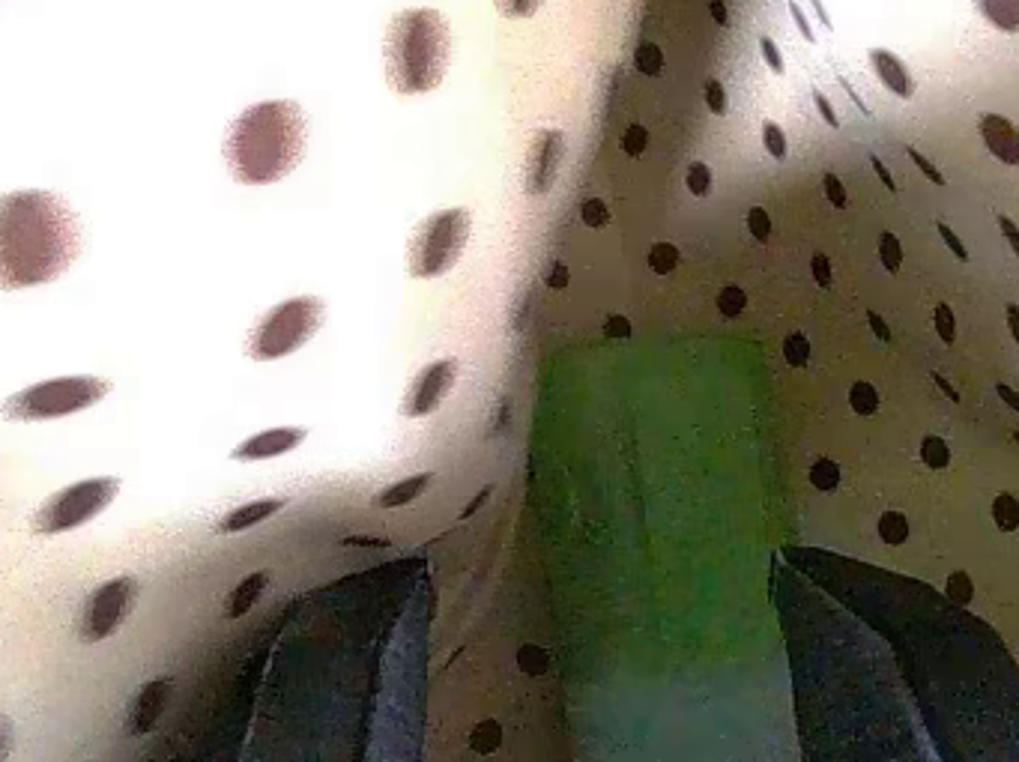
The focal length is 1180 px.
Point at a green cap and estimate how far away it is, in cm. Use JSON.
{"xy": [652, 464], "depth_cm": 11.9}
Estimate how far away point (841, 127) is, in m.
0.103
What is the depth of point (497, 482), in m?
0.104
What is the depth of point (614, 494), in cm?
11.8
